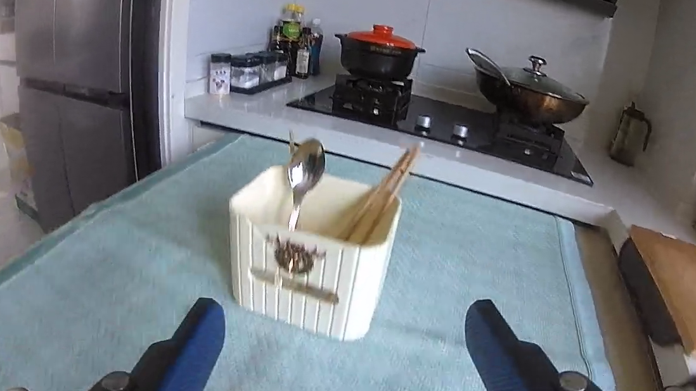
Q: Which side should I shove the wok from, left or right, so it slides out of the frame across the closer side edge?
A: left
Q: Moving the wok which way, right or left, would make it more off-centre in the picture?
A: right
